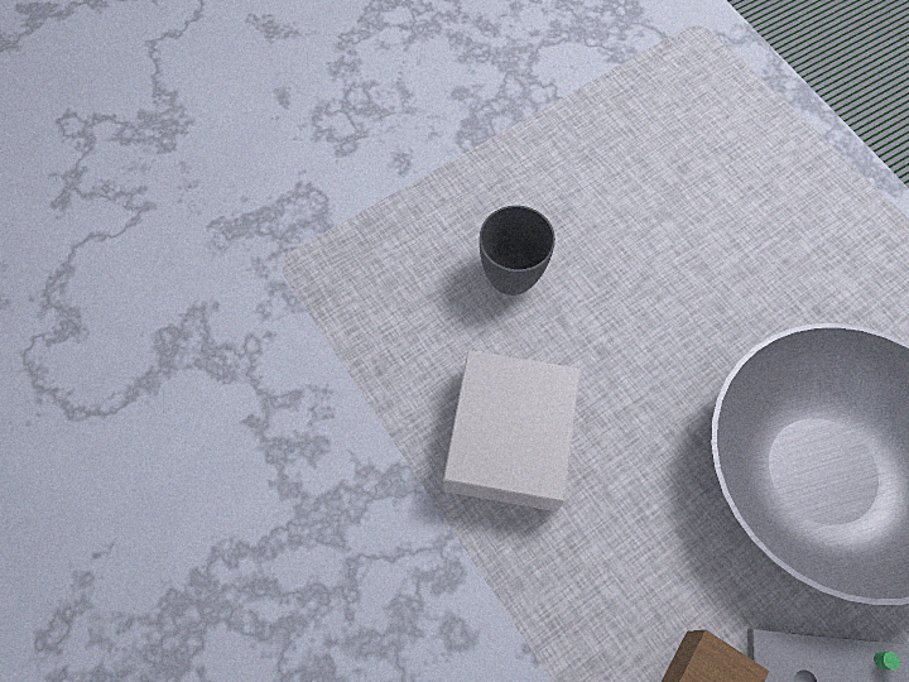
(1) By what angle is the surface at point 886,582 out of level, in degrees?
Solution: About 56 deg.
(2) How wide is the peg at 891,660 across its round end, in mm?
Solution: About 9mm.
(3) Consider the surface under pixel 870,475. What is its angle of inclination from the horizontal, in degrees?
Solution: About 0 deg.
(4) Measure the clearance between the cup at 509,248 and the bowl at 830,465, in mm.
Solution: About 127mm.
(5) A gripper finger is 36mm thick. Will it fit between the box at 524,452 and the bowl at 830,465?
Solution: Yes.
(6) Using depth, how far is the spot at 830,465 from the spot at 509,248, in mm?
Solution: About 243mm.
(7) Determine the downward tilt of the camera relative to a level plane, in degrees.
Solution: About 68 deg.
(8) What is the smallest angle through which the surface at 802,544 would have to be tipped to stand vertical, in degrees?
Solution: About 54 deg.
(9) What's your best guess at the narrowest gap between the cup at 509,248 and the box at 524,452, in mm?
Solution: About 50mm.
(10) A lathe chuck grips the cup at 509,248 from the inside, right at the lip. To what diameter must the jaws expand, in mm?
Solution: About 45mm.
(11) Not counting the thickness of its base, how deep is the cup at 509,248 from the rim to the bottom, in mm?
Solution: About 47mm.
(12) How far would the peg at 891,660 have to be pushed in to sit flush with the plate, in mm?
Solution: About 10mm.
